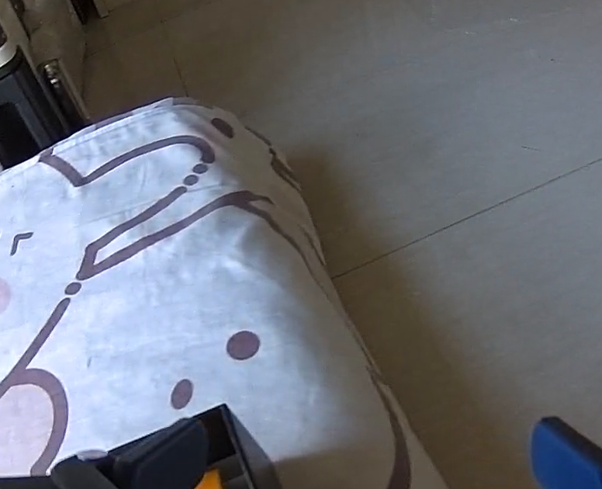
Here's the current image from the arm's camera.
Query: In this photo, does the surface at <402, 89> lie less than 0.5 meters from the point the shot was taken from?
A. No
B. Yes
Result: A. No
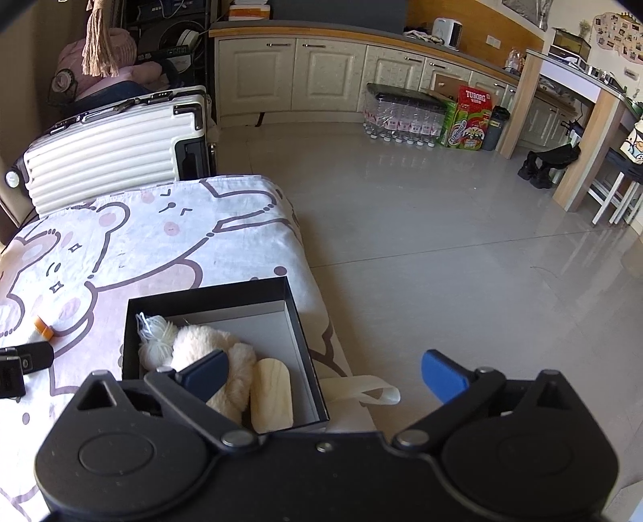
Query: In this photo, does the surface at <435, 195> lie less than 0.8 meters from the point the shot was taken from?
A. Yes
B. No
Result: B. No
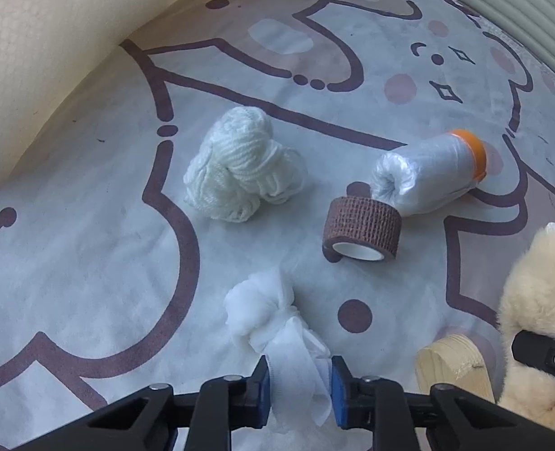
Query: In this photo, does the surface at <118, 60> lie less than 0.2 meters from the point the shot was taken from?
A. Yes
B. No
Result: B. No
